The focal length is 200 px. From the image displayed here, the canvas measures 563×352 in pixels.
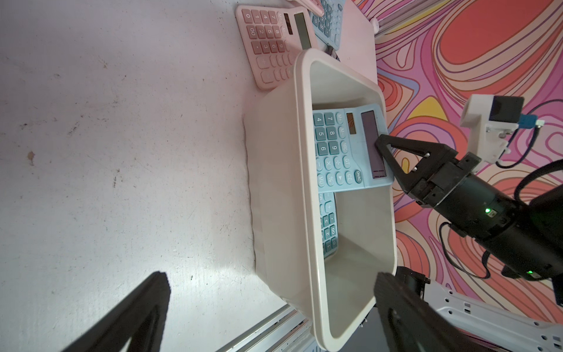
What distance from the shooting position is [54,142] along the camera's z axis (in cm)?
17.1

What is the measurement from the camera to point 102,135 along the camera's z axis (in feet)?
0.631

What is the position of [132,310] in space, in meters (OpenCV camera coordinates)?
(-0.054, 0.046, 0.070)

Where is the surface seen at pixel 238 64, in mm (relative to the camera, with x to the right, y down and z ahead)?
(-68, -157, 304)

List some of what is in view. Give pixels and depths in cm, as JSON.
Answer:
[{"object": "calculator", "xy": [337, 152], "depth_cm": 29.8}]

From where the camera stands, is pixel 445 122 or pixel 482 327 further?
pixel 445 122

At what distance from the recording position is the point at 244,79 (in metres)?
0.310

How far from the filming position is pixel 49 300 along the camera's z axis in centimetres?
16.5

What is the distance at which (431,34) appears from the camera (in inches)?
25.39

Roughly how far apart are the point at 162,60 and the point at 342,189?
28.0cm

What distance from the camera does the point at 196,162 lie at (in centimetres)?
25.3

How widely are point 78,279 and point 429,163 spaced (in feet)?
1.284

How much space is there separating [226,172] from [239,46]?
18.6 centimetres

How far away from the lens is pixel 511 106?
0.742 ft

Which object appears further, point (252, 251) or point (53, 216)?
point (252, 251)

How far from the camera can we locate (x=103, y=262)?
7.42 inches

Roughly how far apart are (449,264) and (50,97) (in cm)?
92.4

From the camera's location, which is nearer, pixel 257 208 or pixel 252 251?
pixel 257 208
